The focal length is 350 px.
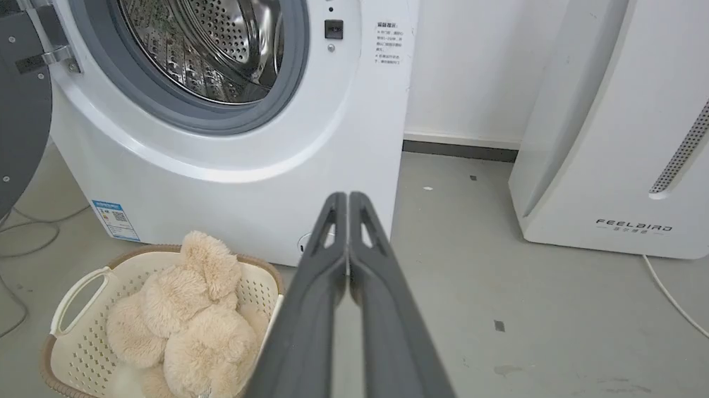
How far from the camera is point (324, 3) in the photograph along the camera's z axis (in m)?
0.390

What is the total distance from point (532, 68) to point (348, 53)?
25.32 inches

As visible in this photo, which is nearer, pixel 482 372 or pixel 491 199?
pixel 482 372

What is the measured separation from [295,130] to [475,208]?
568 mm

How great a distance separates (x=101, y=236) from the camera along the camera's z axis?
2.593 ft

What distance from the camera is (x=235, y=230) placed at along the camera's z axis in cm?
65.0

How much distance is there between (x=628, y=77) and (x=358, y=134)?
41.9 cm

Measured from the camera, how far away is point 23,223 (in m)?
0.819

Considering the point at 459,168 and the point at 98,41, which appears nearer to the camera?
the point at 98,41

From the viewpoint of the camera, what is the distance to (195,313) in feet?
1.662

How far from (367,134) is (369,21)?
14.6 centimetres

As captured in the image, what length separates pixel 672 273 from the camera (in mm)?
736

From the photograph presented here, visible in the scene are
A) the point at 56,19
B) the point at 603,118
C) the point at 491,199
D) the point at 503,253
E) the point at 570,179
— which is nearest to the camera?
the point at 56,19

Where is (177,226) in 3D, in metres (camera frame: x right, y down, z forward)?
(-0.351, 0.054, 0.673)

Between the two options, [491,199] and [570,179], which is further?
[491,199]

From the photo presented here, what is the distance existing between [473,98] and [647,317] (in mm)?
611

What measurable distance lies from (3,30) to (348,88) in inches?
17.70

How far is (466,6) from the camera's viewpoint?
794mm

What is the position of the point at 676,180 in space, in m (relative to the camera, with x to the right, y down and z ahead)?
(0.576, -0.033, 0.618)

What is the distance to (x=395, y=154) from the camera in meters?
0.488

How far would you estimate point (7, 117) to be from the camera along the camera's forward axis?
1.382 feet

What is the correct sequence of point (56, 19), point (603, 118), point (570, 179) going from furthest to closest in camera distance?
point (570, 179) → point (603, 118) → point (56, 19)

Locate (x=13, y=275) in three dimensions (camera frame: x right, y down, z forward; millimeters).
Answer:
(-736, 168, 700)
